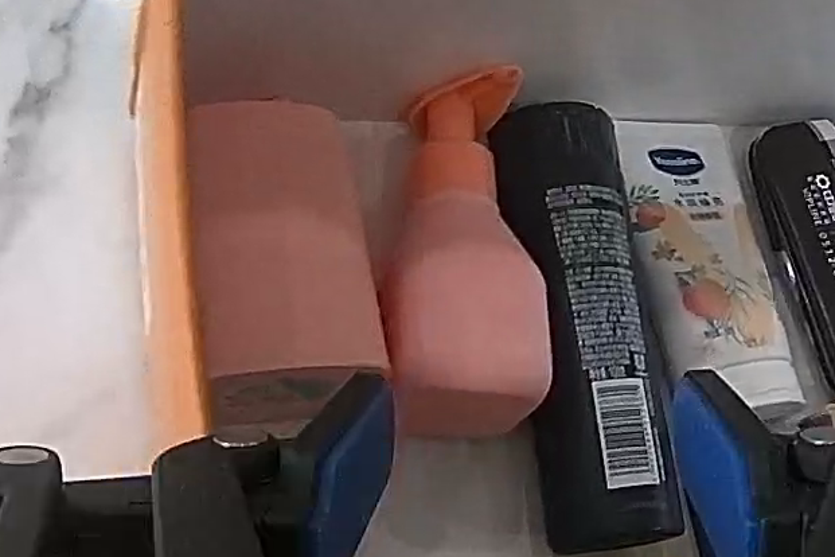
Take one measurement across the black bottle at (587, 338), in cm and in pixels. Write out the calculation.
Physical span ≈ 13.7 cm
Edges: (553, 103), (619, 547)
Span in pixels = √((619 - 553)² + (547 - 103)²) = 449 px
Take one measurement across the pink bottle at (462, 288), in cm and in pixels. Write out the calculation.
Physical span ≈ 10.7 cm
Edges: (440, 87), (479, 436)
Span in pixels = √((479 - 440)² + (436 - 87)²) = 351 px
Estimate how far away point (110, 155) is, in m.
0.286
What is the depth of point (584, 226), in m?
0.300
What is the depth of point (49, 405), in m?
0.245
